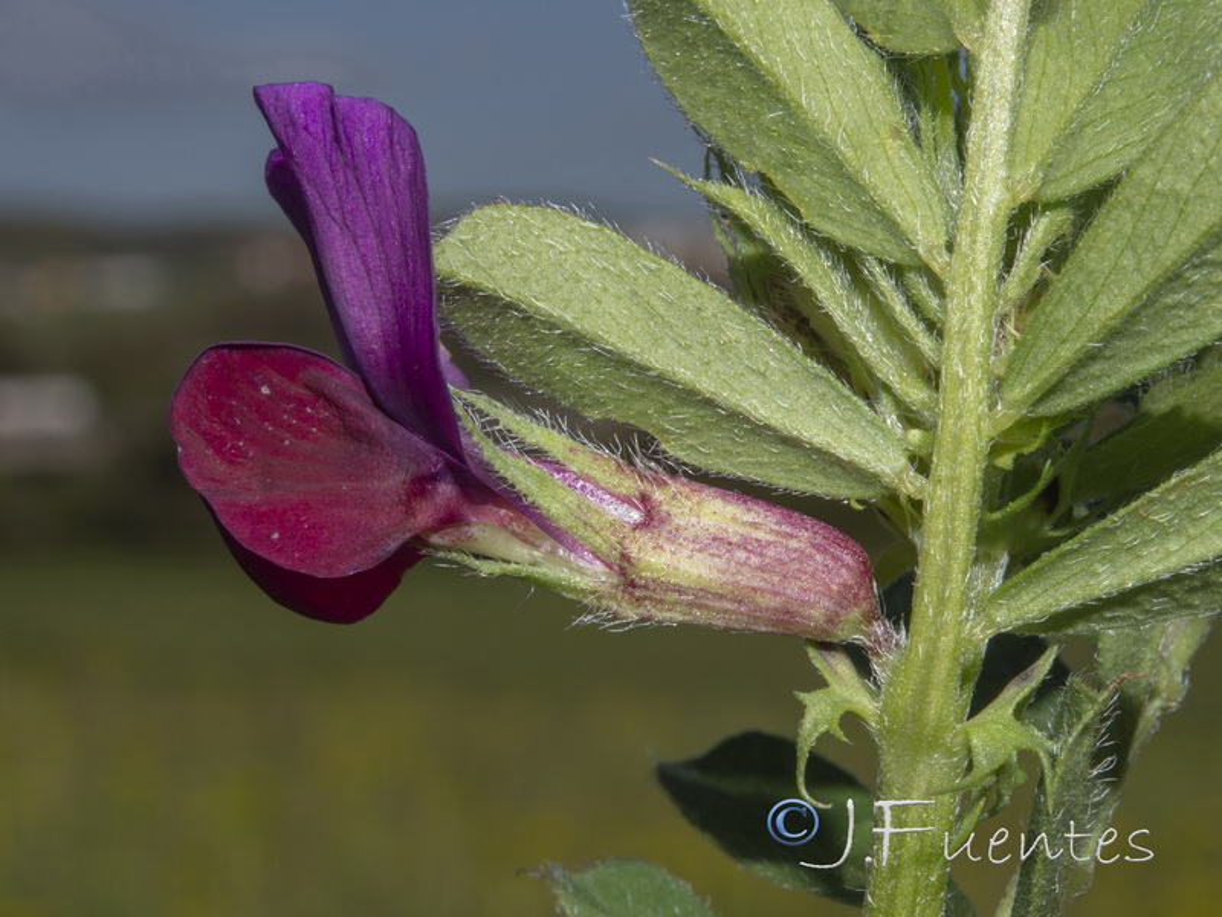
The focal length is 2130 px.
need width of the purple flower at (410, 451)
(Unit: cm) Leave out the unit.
1.4

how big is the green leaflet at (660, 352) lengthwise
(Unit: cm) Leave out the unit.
1.6

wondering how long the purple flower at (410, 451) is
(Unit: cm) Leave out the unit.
2.1

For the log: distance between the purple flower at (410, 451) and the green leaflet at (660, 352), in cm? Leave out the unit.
0.8

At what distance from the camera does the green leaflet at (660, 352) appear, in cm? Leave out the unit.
6.3

